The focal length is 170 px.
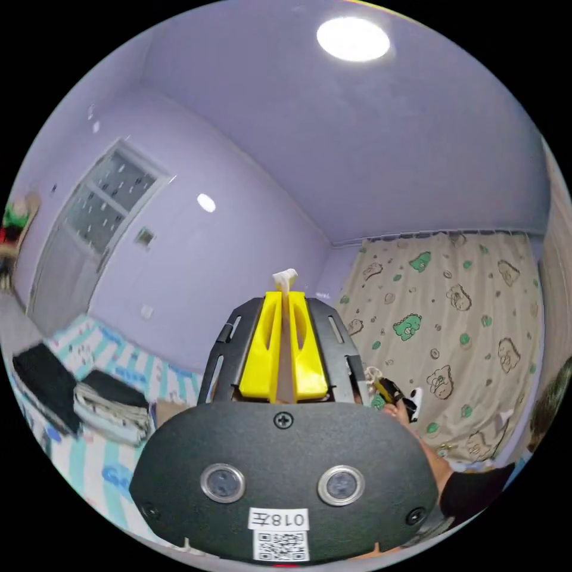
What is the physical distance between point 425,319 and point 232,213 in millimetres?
2388

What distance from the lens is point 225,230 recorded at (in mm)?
1829

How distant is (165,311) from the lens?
4.919ft

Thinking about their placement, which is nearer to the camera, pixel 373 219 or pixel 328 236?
pixel 373 219

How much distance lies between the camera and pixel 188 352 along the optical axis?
5.445ft

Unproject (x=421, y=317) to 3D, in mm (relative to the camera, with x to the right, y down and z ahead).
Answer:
(1249, 247, 1281)

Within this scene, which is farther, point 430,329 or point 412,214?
point 412,214

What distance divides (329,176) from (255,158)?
107.5 cm

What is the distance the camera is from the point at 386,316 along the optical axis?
61.54 inches

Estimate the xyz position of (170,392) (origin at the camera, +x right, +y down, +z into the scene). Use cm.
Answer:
(-88.4, 75.3, 92.0)

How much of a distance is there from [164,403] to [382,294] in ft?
7.23

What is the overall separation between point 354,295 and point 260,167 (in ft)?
7.14

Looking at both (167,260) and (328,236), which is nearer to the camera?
(167,260)

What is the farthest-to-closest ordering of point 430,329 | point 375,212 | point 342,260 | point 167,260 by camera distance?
point 342,260, point 375,212, point 167,260, point 430,329

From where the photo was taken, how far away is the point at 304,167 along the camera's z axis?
1735 millimetres

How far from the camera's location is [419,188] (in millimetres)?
1231

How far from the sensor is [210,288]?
1.79 m

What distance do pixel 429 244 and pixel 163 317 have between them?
311.4 centimetres

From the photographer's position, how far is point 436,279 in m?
1.31

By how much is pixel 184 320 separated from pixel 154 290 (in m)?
0.47

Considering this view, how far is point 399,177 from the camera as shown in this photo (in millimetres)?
1271

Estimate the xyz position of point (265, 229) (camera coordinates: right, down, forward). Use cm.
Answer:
(-31.8, -82.4, 212.6)

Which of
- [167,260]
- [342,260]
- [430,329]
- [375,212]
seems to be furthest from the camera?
[342,260]
